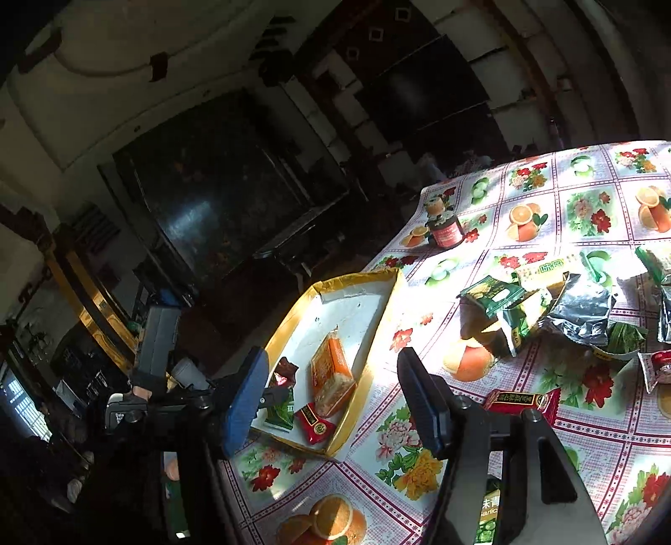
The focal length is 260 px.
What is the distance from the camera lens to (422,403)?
7.4 cm

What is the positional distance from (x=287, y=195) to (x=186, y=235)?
1.436 meters

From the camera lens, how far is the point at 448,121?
187.6 cm

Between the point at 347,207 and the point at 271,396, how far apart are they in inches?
75.90

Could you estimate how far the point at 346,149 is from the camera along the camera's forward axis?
285.3 centimetres

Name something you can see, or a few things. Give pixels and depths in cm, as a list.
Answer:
- dark red bar (524, 400): 14.3 cm

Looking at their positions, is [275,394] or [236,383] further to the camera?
[275,394]

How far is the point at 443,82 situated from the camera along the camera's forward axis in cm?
159.2

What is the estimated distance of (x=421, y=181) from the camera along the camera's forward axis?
2366mm

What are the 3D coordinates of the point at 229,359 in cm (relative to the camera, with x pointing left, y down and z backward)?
(112.6, 84.0, -260.1)

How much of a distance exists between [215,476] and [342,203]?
2056 mm

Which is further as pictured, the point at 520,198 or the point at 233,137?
the point at 233,137

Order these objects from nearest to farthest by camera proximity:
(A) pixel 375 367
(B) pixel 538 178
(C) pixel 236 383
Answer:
(C) pixel 236 383
(A) pixel 375 367
(B) pixel 538 178

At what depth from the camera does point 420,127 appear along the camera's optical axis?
6.886ft

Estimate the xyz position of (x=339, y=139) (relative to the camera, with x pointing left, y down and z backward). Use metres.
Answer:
(-0.092, -1.762, -2.822)

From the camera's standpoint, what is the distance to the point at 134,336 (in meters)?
2.255

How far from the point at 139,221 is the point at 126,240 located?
0.918 ft

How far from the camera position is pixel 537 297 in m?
0.198
